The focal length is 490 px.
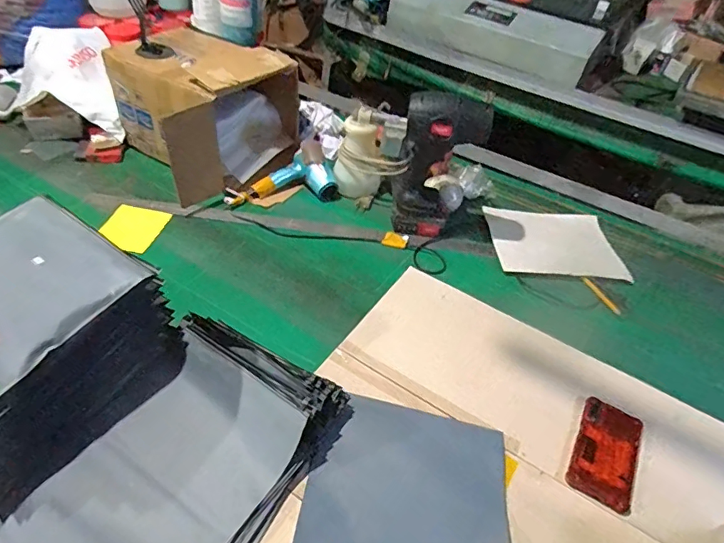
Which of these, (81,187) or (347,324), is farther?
(81,187)

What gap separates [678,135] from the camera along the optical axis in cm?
164.9

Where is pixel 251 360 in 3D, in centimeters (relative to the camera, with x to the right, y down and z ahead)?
(-16.3, 12.9, 71.0)

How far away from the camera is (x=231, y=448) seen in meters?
0.636

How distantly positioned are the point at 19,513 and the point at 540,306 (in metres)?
0.881

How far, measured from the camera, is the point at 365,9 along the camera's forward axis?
2.112 metres

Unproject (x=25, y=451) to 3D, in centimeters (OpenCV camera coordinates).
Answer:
(-41.6, 22.2, 57.9)

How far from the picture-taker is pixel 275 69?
3.625ft

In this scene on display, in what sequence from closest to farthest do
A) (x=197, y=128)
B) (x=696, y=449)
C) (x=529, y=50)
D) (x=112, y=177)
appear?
(x=696, y=449), (x=197, y=128), (x=112, y=177), (x=529, y=50)

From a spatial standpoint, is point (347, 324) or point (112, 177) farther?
point (112, 177)

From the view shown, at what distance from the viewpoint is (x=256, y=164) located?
3.645ft

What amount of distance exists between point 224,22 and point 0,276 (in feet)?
3.139

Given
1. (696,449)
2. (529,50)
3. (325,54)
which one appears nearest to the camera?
(696,449)

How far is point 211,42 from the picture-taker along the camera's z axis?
3.686 feet

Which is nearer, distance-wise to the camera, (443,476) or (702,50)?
(443,476)

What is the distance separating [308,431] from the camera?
637 mm

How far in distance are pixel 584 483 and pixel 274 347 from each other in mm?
478

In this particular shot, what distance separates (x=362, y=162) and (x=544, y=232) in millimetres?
428

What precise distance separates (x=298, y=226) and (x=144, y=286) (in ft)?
1.537

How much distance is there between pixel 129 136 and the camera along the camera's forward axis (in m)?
1.165

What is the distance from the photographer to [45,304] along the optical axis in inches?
23.05

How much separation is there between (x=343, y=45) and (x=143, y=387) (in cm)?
187.6

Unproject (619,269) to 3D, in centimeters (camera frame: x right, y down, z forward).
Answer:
(52.6, -0.3, 105.7)
